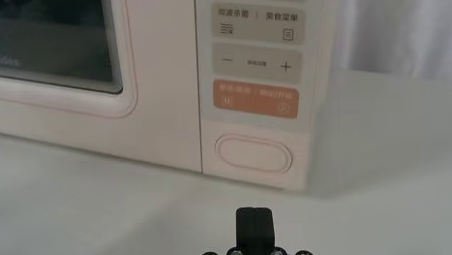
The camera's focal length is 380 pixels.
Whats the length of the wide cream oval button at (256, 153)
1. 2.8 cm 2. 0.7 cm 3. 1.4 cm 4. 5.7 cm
4
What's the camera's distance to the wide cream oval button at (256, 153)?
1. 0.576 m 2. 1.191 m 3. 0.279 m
3
